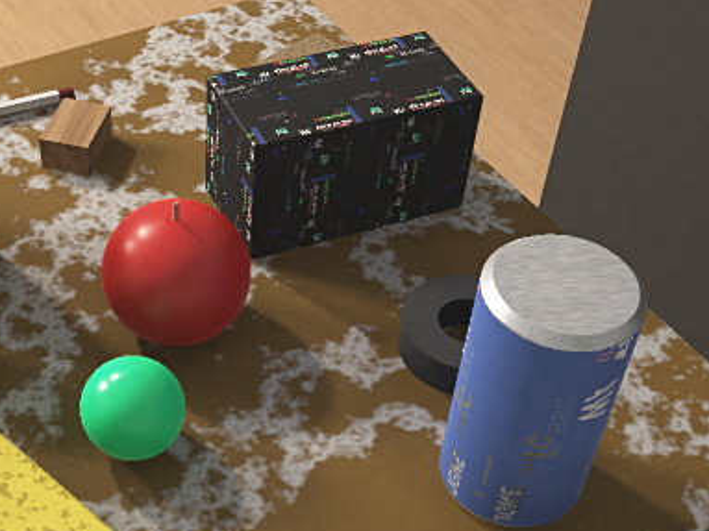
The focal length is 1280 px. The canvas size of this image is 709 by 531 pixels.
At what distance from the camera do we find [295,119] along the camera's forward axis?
65.6cm

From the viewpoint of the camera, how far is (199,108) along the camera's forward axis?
78.5 centimetres

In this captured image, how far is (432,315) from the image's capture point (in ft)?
2.105

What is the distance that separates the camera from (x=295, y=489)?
1.891ft

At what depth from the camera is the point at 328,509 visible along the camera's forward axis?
1.869 feet

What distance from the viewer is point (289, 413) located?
0.610m

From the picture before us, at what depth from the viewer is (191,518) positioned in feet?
1.832
